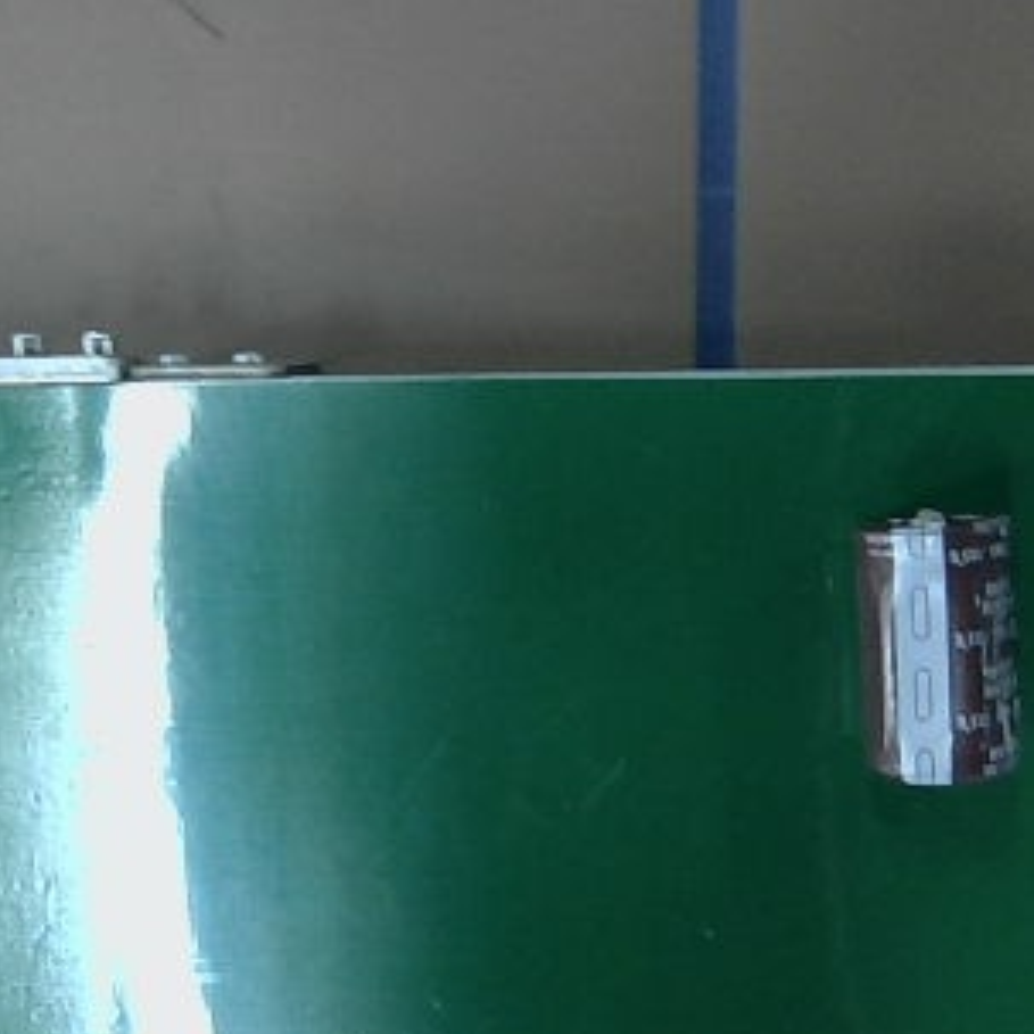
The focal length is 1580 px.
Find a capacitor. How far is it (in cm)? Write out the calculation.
Location: (940, 626)
Edges: (933, 513), (944, 782)
Size in pixels = sqrt((944 - 933)**2 + (782 - 513)**2) = 269 px
Real size ~ 5.5 cm
Depth = focal length * real size / size in pixels = 1580 * 5.5 / 269 = 32.3 cm
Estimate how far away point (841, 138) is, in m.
0.39
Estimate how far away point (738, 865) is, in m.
0.34
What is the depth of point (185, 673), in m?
0.34
